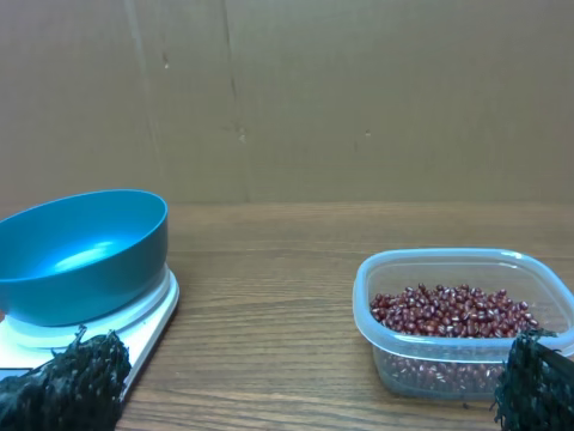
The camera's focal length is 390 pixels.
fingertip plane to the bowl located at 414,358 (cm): 11.7
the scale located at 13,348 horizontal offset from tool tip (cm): left 26.1
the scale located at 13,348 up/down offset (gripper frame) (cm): down 16.9
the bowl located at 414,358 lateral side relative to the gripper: right
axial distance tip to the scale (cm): 17.6
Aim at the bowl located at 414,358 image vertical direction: down
